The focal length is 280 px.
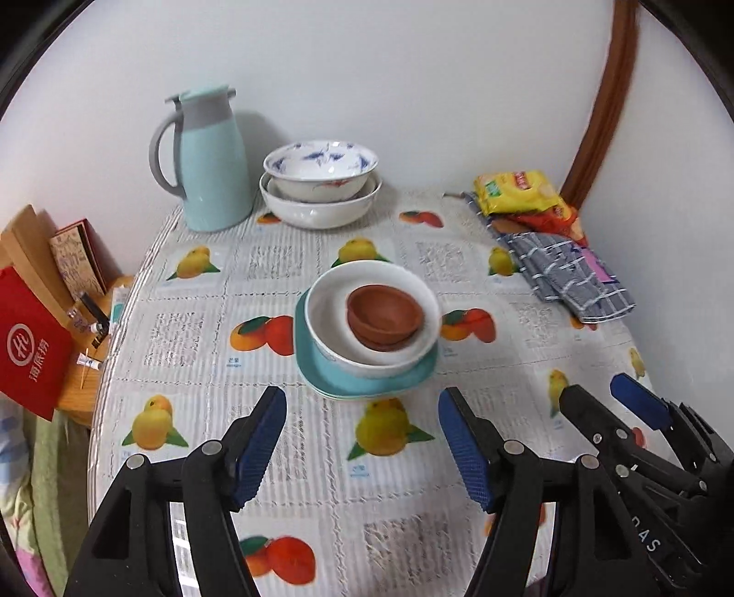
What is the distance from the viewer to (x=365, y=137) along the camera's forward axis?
466mm

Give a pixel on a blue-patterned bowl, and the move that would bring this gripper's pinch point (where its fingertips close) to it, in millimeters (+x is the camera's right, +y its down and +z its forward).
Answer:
(321, 167), offset (-74, -315, 333)

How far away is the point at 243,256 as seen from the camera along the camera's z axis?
1.248ft

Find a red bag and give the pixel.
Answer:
[32,349]

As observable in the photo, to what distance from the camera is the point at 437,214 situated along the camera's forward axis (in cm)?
50.3

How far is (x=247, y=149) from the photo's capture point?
435mm

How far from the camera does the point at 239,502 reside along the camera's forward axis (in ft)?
0.20

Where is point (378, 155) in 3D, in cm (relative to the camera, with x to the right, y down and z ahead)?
(3.3, -33.1, 50.0)

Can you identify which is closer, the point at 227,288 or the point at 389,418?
the point at 389,418

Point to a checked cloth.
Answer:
(569, 275)

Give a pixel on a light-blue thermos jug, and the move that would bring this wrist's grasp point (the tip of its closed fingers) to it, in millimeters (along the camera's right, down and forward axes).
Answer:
(209, 160), offset (-223, -267, 189)

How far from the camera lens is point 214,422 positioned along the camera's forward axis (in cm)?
24.1

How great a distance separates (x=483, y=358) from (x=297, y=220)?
0.32 meters

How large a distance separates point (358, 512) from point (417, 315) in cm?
19.1

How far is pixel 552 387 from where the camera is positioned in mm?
303

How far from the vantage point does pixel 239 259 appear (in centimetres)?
37.5

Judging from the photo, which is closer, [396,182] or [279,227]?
[279,227]

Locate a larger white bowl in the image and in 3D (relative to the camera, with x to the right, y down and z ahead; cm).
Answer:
[317, 208], at (-6.1, -15.1, 36.1)

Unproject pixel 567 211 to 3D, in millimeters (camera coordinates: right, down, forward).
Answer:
(461, -242, 477)

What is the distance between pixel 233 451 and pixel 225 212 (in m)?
0.43

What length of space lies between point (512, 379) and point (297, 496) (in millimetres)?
274
